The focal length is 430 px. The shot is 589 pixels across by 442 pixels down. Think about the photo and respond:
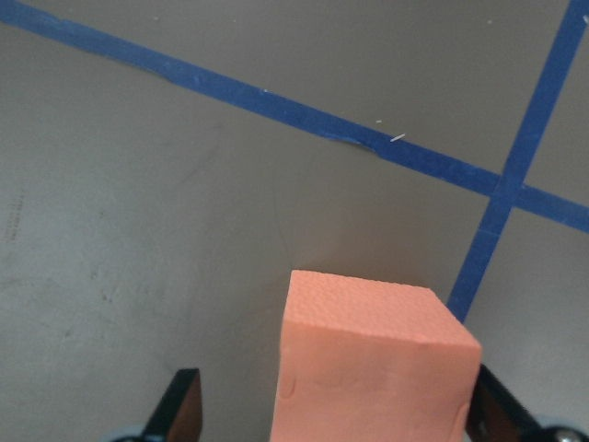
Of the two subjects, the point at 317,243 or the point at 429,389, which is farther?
the point at 317,243

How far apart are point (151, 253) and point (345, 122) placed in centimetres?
9.9

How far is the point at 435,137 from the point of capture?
173 millimetres

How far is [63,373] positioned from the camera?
0.636 ft

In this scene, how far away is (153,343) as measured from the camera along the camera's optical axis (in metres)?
0.190

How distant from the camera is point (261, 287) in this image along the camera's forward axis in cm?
18.5

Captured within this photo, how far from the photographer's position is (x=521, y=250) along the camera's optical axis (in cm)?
17.8

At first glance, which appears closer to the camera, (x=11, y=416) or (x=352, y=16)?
(x=352, y=16)

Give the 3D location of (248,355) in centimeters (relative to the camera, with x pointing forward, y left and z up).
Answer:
(18.9, 2.1, -5.9)

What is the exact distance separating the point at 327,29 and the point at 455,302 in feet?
0.407

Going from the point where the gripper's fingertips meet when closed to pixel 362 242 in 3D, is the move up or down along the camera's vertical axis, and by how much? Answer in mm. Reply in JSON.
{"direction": "up", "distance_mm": 49}

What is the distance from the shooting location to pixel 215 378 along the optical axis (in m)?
0.191

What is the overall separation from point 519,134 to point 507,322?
0.079 metres

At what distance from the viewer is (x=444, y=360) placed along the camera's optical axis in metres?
0.122

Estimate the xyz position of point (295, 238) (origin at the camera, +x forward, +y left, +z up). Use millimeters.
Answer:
(181, 0, -7)

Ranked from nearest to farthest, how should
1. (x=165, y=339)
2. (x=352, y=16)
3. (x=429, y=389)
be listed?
(x=429, y=389) < (x=352, y=16) < (x=165, y=339)

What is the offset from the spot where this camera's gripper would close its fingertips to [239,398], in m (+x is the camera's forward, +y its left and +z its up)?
(0.031, 0.037, -0.021)

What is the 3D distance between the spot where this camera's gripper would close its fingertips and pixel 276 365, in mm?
36

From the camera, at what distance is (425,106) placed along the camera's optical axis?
172 millimetres

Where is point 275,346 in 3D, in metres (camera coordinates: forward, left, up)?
(0.188, 0.009, -0.055)

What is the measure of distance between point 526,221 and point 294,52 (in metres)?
0.117

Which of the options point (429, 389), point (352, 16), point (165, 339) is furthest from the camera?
point (165, 339)

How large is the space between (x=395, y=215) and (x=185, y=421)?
0.109m

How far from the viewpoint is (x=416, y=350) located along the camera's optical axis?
12.2 centimetres

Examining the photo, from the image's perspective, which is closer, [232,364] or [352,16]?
[352,16]

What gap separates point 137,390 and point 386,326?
4.96 inches

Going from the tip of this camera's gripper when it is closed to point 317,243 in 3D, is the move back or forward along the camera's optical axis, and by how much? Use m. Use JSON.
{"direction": "forward", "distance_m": 0.021}
